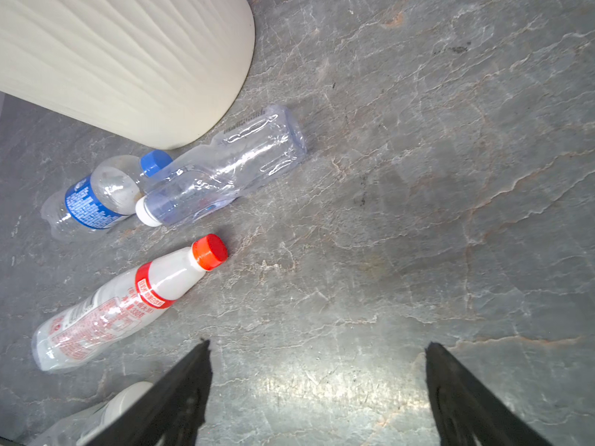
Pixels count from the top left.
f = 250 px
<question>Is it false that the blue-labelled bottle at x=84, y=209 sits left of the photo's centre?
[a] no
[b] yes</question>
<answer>[a] no</answer>
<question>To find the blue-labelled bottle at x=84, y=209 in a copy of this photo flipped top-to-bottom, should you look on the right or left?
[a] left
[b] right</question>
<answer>[a] left</answer>
